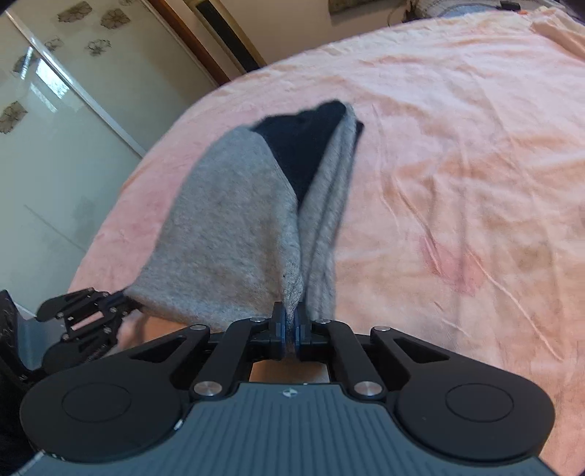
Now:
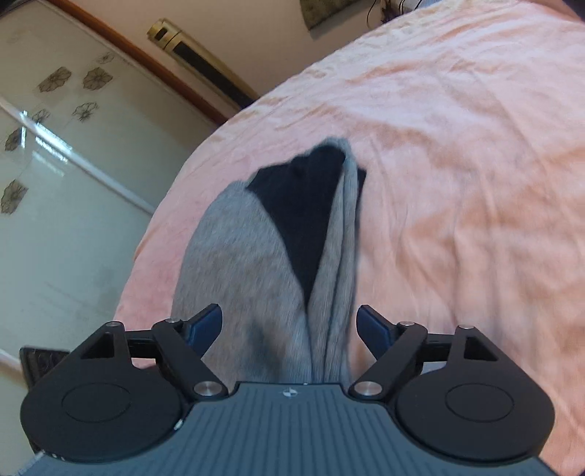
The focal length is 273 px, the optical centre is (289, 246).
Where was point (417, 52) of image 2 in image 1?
[428, 51]
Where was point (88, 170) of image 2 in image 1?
[90, 103]
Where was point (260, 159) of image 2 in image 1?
[268, 111]
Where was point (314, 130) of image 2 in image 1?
[324, 94]
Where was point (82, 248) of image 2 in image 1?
[69, 177]
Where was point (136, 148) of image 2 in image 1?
[139, 91]
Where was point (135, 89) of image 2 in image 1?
[149, 36]
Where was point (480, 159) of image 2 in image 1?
[462, 132]
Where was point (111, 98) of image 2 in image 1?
[124, 40]
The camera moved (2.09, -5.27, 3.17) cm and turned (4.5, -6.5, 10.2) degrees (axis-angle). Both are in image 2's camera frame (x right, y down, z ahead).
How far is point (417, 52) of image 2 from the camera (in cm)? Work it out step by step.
Match in image 1: (428, 51)
Lens distortion: too large to triangulate
Estimated depth ≈ 27.0 cm
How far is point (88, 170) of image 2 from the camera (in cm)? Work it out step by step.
Match in image 1: (90, 103)
Lens distortion: too large to triangulate
Estimated depth ≈ 79.7 cm
